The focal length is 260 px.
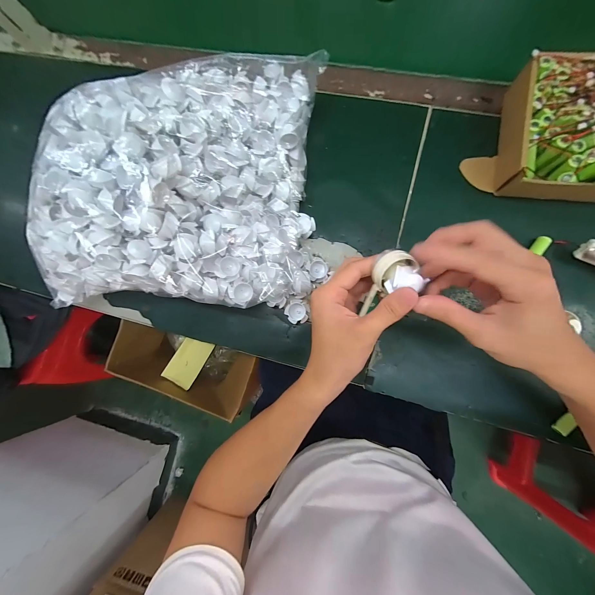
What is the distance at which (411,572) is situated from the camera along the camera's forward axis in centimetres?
22.8

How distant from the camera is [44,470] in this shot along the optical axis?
746 millimetres

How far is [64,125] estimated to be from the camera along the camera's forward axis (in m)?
0.266

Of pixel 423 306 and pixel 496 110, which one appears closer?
pixel 423 306

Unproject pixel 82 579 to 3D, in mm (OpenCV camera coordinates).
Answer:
(-596, 782, 708)

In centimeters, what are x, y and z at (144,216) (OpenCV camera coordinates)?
(-15.2, -8.1, 25.4)

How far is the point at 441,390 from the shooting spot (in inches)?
13.35

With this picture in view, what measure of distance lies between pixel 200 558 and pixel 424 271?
32.8cm

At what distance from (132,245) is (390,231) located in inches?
12.53

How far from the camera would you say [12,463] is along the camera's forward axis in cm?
73.3

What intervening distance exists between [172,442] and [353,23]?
5.111 ft

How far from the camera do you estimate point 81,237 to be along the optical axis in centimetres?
27.6

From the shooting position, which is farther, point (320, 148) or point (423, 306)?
point (320, 148)

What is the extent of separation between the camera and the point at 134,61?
16.30 inches

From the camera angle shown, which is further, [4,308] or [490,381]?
[4,308]

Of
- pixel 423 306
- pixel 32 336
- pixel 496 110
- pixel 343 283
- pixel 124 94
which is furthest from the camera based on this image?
pixel 32 336

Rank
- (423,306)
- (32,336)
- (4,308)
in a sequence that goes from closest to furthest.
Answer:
(423,306), (4,308), (32,336)

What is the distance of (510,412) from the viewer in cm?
33.0

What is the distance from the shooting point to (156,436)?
1.058m

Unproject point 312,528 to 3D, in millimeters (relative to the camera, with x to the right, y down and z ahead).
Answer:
(17, 261, 289)

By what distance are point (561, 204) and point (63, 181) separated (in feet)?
1.849

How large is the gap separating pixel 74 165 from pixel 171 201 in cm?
10.0

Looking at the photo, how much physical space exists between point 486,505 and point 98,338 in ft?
5.875
